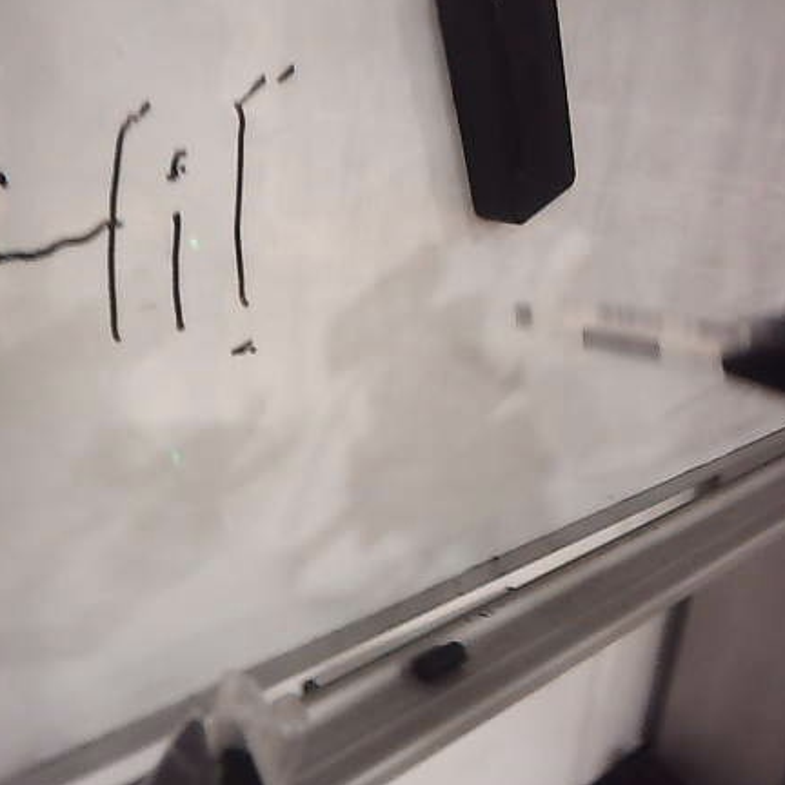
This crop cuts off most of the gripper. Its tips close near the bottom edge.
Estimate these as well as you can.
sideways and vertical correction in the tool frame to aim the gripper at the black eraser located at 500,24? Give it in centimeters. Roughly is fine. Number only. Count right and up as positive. (10, 5)
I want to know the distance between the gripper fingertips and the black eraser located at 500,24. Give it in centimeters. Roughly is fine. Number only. 35
